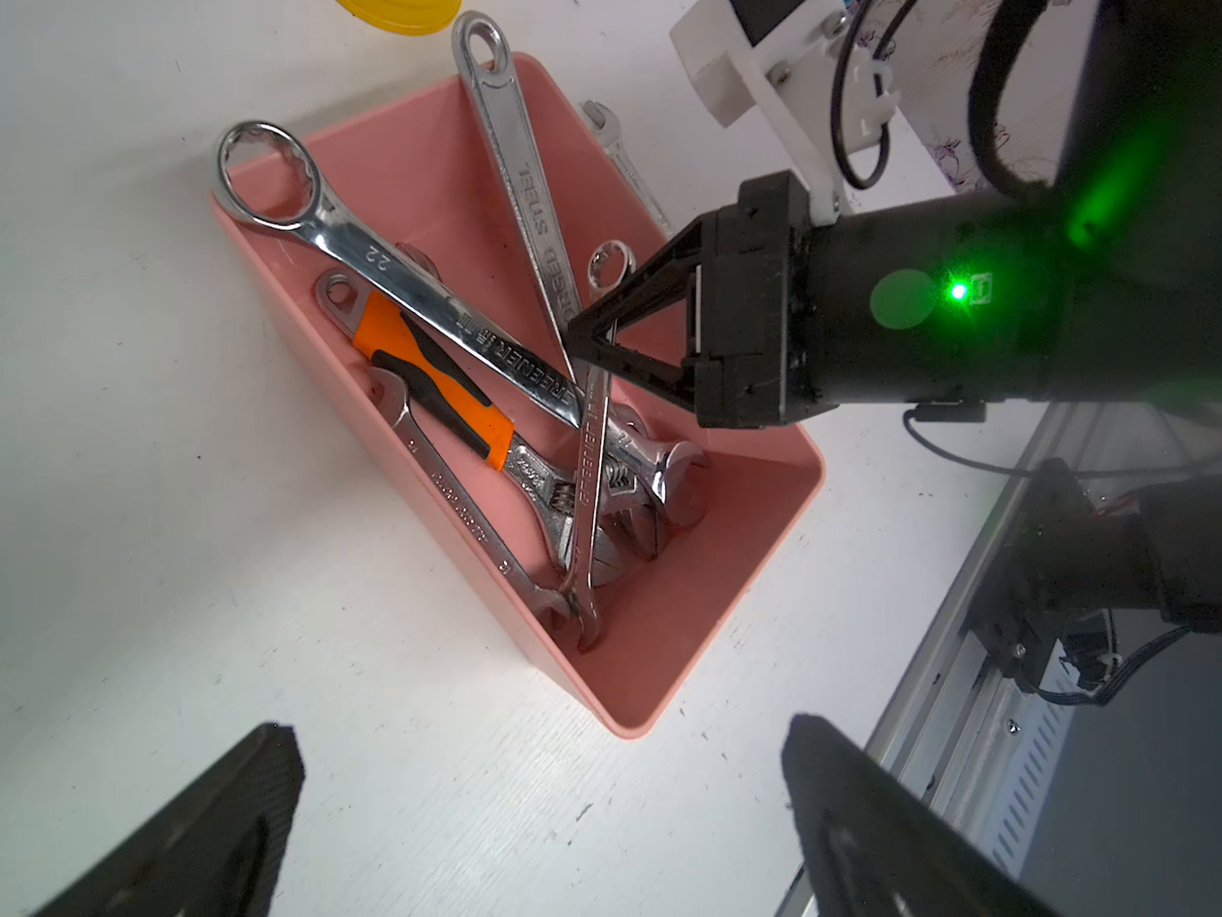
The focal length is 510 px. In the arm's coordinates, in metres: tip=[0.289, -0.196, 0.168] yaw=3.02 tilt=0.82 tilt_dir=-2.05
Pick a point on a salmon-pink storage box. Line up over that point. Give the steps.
Salmon-pink storage box: pixel (404, 160)
Spot straight below the gripper: (426, 664)
Offset right in the image: about -0.031 m
Offset up in the image: about 0.211 m
Image right, in the arm's axes = (cos(yaw), sin(yaw)) = (cos(3.02), sin(3.02)) = (-0.993, 0.121)
Image up, in the arm's axes = (-sin(yaw), cos(yaw)) = (-0.121, -0.993)
Move = offset right * image right + offset up * image up = -0.031 * (-0.993, 0.121) + 0.211 * (-0.121, -0.993) = (0.005, -0.213) m
Goal = tip + move = (0.289, -0.196) + (0.005, -0.213) = (0.294, -0.409) m
Distance to move = sqrt(0.005^2 + (-0.213)^2) = 0.213 m
Lined up before moving (within 0.02 m)? 0.213 >= 0.02, so no
